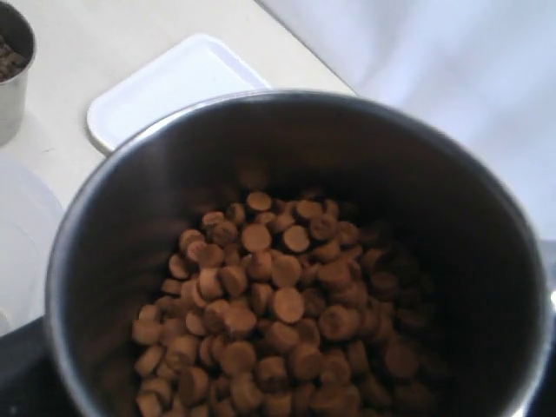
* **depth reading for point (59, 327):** 7 cm
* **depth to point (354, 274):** 11 cm
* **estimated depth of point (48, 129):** 36 cm
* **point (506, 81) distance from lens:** 51 cm
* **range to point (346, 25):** 56 cm
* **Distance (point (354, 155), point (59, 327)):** 8 cm
